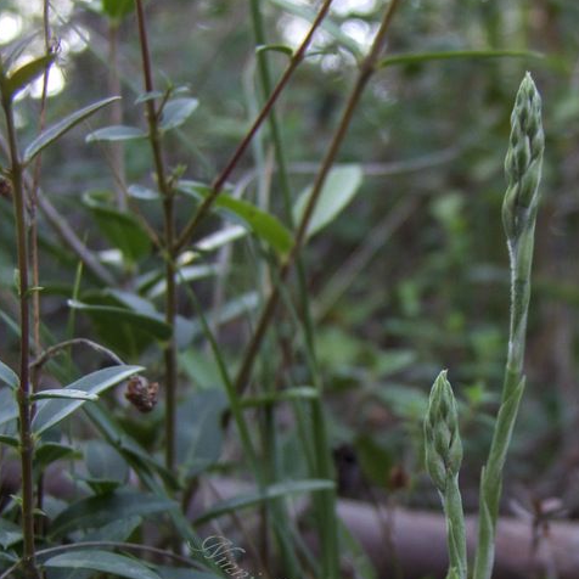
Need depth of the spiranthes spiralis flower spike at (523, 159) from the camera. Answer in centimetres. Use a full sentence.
The distance between the lens and the spiranthes spiralis flower spike at (523, 159) is 34.4 cm.
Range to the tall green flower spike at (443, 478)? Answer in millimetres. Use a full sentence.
In this image, the depth of the tall green flower spike at (443, 478) is roughly 345 mm.
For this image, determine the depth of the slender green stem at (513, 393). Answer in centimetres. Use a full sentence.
Along the camera's viewing axis, the slender green stem at (513, 393) is 35.2 cm out.
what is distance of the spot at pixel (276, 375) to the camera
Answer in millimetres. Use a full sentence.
Measured from the camera, the spot at pixel (276, 375) is 539 mm away.
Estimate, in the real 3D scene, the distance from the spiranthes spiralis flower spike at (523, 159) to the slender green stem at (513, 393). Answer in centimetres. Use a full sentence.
The vector from the spiranthes spiralis flower spike at (523, 159) to the slender green stem at (513, 393) has a length of 4.9 cm.
